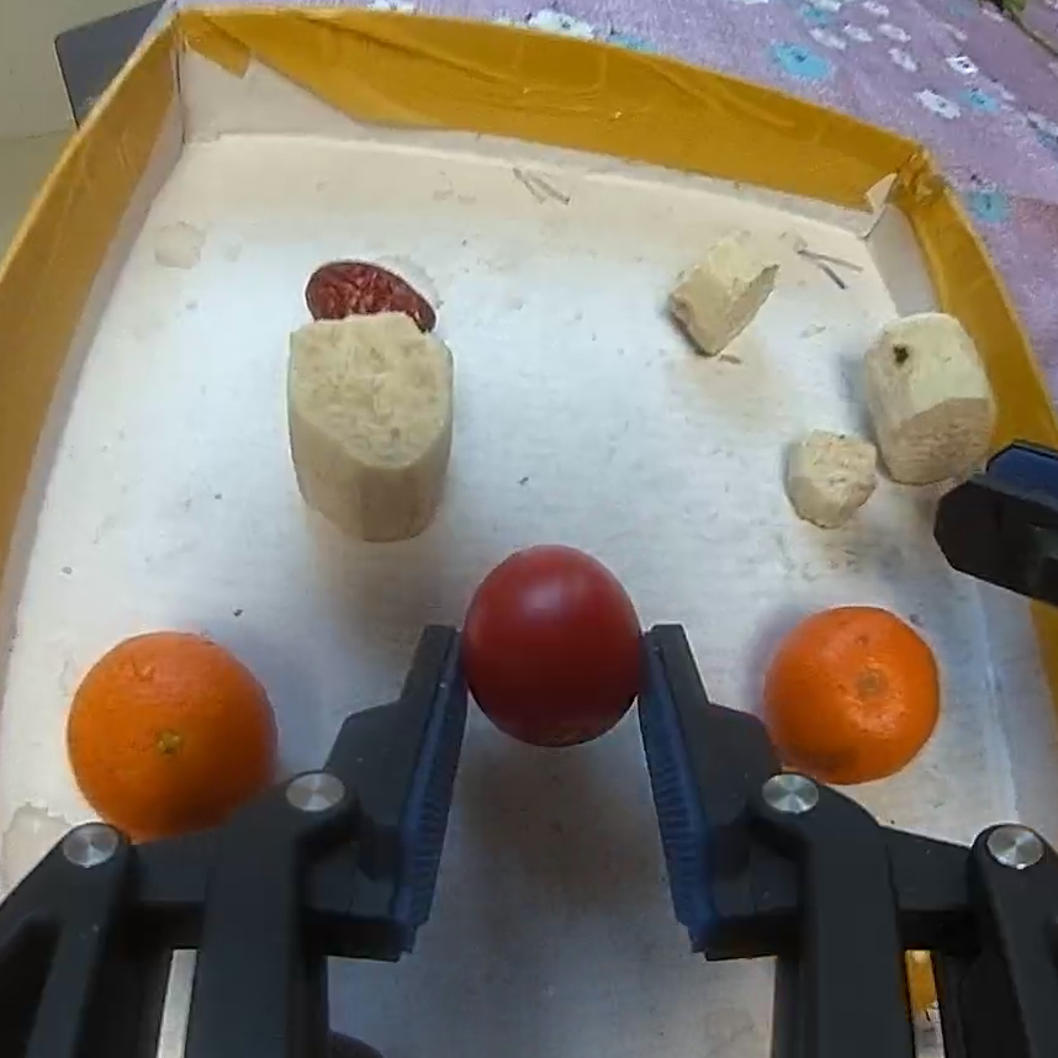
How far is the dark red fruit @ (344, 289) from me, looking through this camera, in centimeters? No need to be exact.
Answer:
16
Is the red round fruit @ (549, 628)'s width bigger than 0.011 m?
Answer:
Yes.
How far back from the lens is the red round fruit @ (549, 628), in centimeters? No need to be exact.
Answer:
11
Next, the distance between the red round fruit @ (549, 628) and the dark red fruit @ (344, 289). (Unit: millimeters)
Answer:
89
